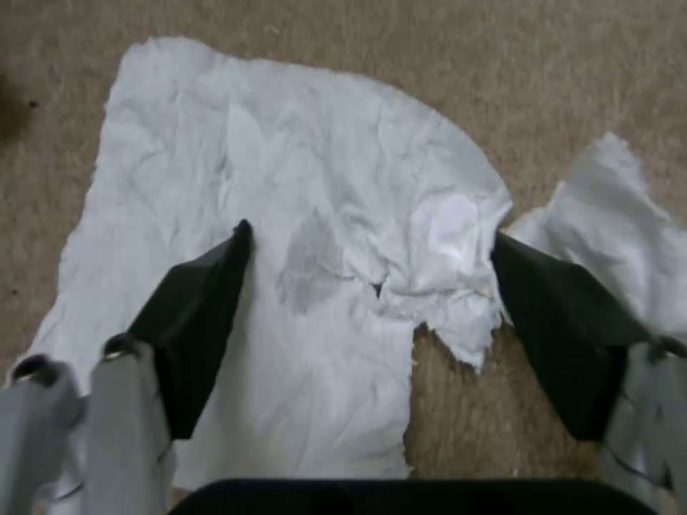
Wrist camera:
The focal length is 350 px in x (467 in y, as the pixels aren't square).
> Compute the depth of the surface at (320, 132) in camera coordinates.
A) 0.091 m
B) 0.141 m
B
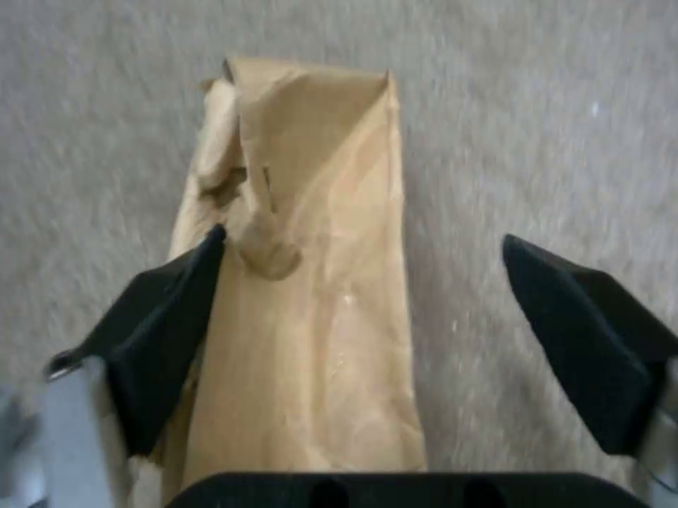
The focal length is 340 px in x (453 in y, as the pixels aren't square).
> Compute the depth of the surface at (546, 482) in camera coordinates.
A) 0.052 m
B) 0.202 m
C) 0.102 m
A
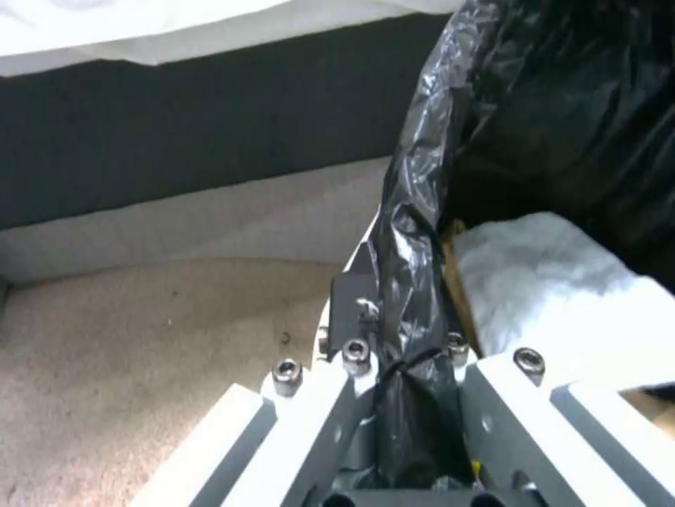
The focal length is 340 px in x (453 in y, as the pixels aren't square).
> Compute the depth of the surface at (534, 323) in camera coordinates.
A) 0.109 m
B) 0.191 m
B
